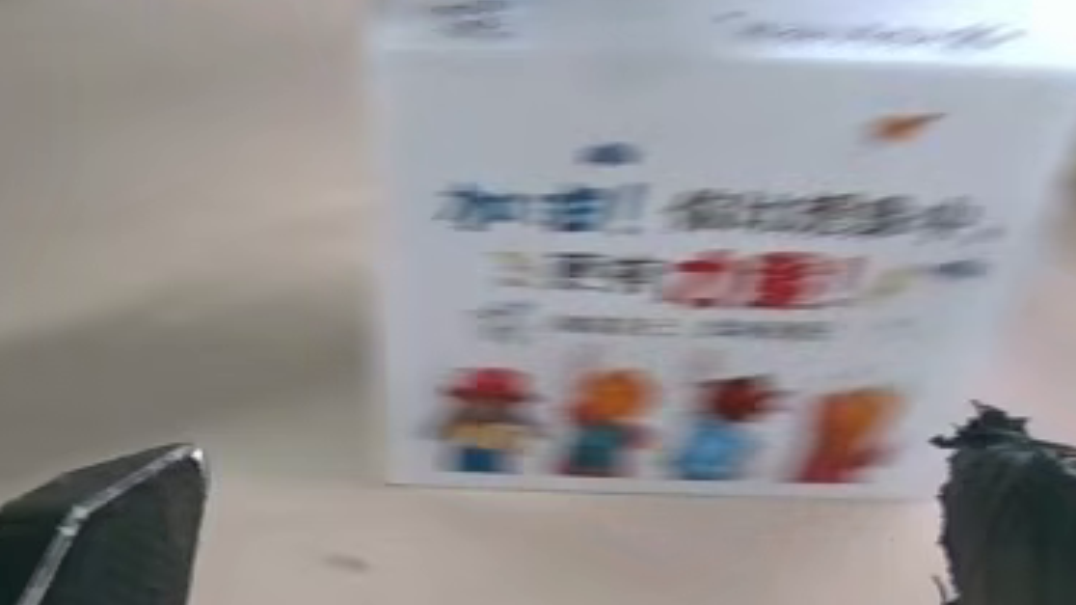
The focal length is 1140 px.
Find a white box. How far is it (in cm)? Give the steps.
Location: (730, 140)
Endpoints: (388, 167), (1062, 183)
Span in pixels = sqrt((1062 - 388)**2 + (183 - 167)**2) = 674 px
Real span ~ 16.8 cm
Distance from the camera = focal length * real span / span in pixels = 1140 * 16.8 / 674 = 28.4 cm
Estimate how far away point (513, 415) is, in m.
0.334
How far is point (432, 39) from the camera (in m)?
0.270
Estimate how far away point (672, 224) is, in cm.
29.6
